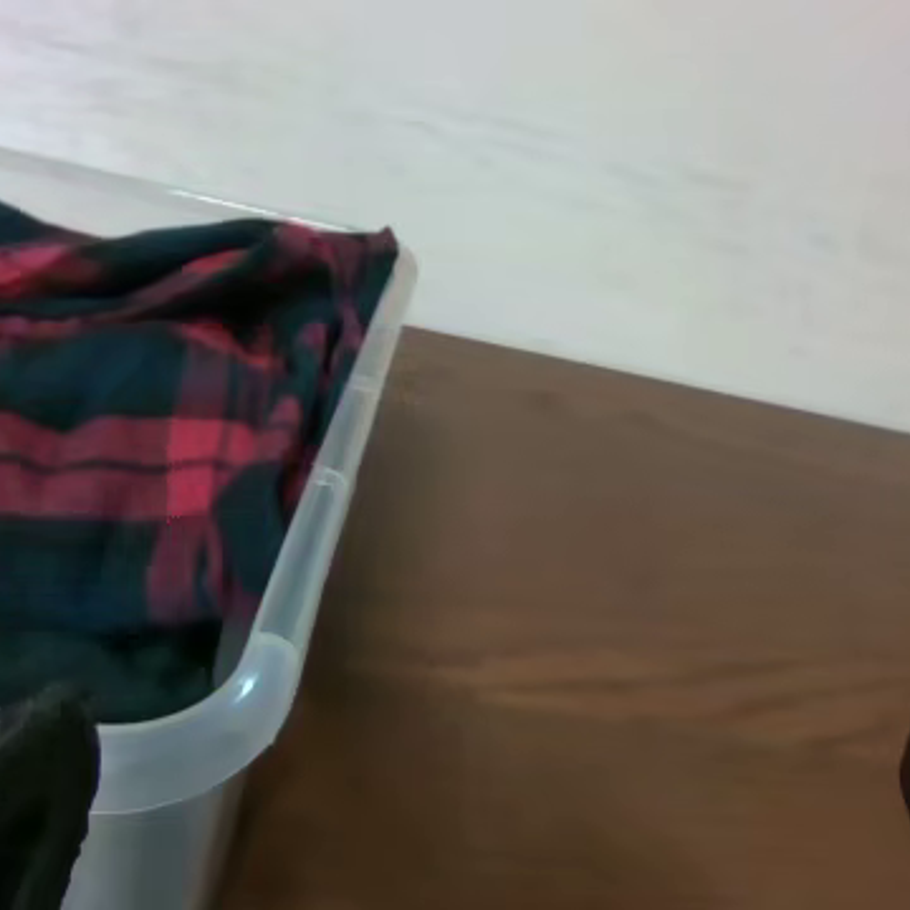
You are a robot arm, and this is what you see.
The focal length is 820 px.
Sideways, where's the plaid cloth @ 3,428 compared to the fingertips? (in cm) 12.2 cm left
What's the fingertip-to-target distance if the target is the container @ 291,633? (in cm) 7.0 cm
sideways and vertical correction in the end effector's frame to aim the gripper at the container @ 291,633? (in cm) 3.9 cm left and 2.3 cm down
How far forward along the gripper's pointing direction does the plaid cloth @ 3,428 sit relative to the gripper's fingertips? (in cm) 11.2 cm
